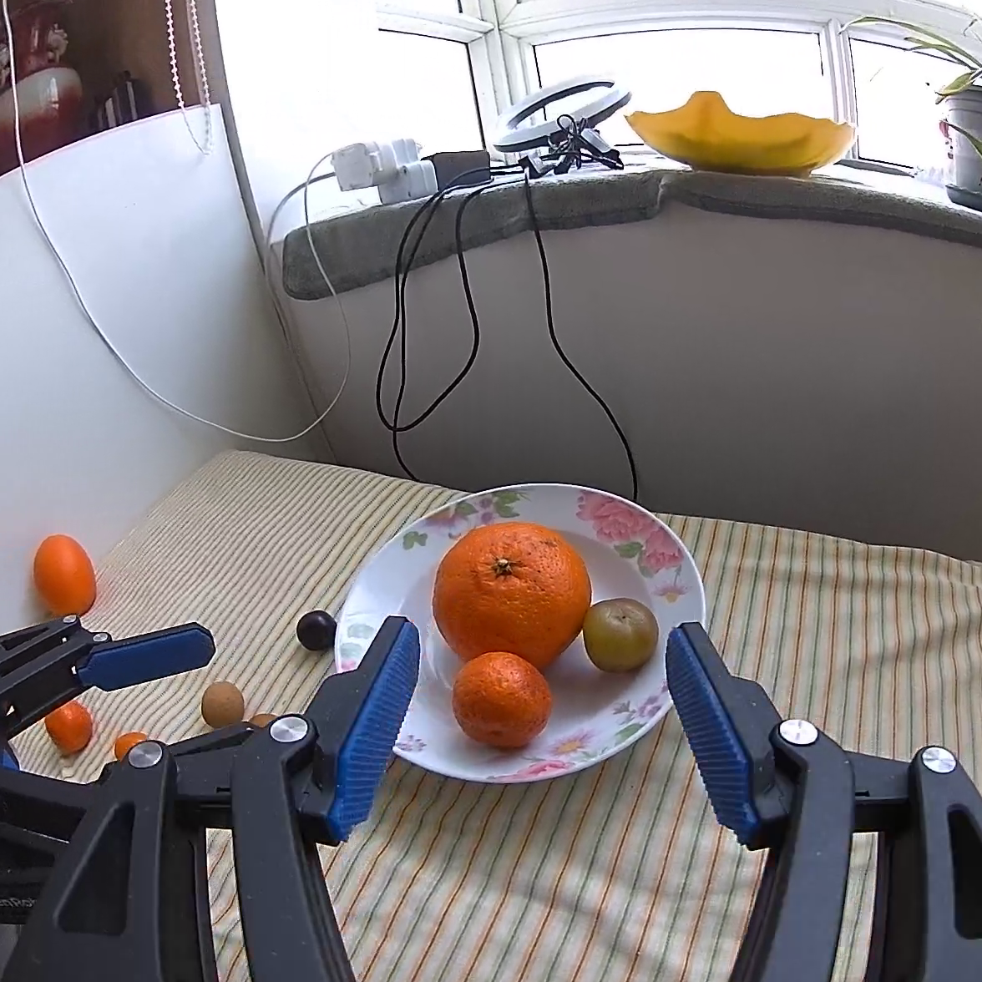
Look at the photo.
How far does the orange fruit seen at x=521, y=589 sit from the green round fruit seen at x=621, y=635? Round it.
2 inches.
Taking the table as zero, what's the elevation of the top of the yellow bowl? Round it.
9 inches.
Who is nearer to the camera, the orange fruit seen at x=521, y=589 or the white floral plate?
The orange fruit.
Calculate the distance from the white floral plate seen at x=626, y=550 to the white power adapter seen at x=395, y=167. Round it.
17 inches.
